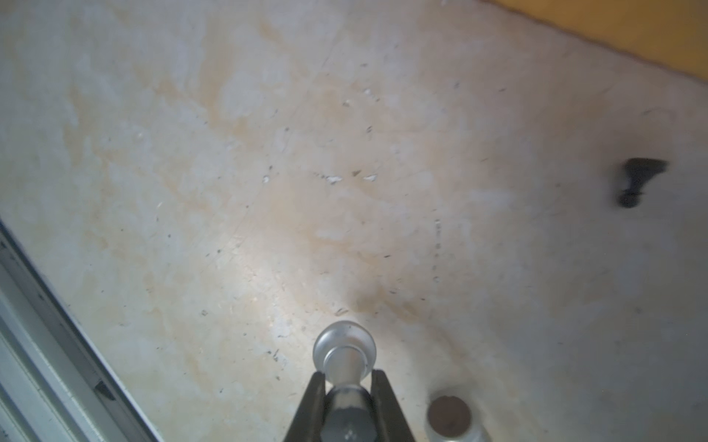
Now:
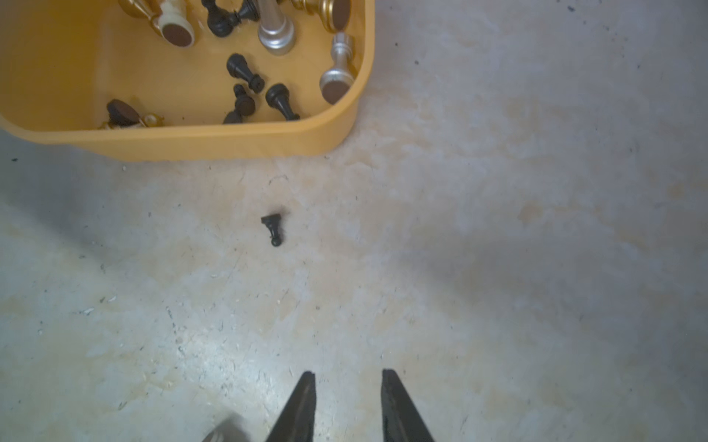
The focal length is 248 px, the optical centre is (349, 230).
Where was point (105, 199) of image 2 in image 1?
[399, 32]
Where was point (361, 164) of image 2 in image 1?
out of view
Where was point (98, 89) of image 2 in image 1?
out of view
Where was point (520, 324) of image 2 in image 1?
out of view
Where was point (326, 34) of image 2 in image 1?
out of view
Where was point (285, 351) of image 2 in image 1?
[570, 344]
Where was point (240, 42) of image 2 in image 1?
out of view
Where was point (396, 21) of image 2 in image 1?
out of view
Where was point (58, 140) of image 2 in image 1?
out of view
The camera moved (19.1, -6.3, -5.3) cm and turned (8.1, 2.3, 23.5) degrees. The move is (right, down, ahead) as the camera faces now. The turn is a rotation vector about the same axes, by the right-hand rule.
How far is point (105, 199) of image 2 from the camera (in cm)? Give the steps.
Match in image 1: (399, 32)
Lens distortion: small, but non-square pixels can throw off triangulation
Depth ≈ 21.1 cm
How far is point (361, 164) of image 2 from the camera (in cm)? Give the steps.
Match in image 1: out of view, so can't triangulate
Depth ≈ 20.4 cm
